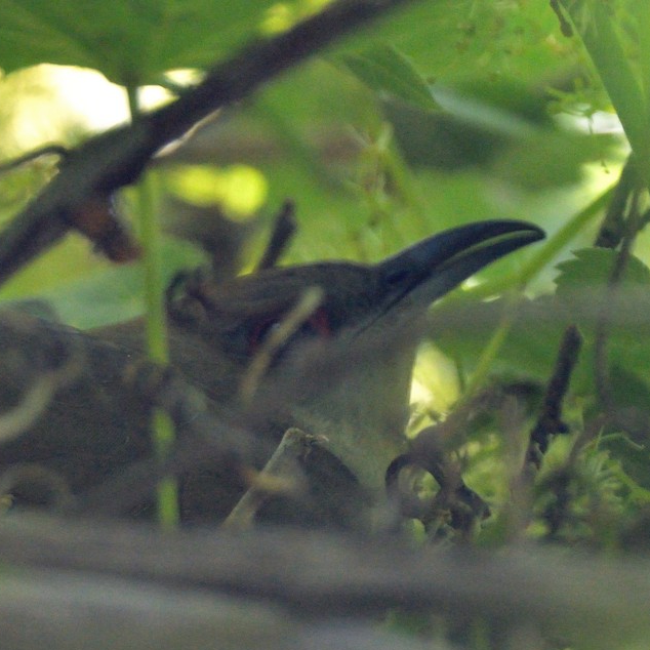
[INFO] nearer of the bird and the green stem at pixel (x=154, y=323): The green stem.
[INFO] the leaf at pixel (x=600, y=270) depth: 10.5 inches.
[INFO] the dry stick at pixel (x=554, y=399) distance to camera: 10.3 inches.
